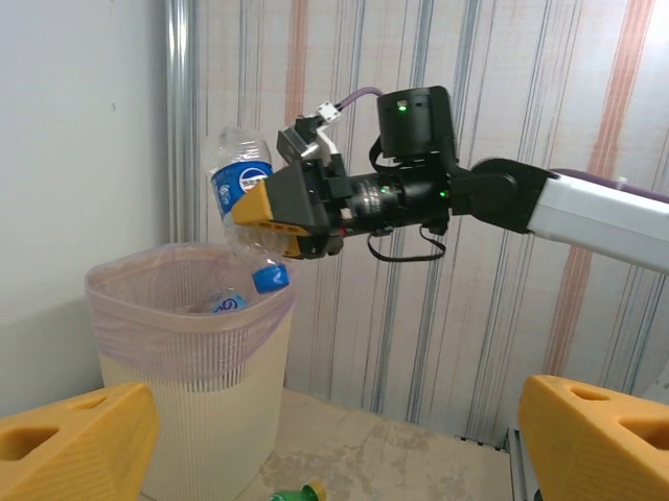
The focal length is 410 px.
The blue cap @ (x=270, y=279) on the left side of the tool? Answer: yes
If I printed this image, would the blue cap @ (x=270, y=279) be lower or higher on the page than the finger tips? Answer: higher
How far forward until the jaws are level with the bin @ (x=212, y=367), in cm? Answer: ~29 centimetres
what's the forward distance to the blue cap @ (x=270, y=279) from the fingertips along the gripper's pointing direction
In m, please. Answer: ~0.23 metres
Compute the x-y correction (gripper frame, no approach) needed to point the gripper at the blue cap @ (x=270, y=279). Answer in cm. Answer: left 5 centimetres, down 10 centimetres
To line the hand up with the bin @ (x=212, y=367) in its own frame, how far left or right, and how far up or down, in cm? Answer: left 14 centimetres, down 26 centimetres
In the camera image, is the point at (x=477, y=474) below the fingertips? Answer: yes
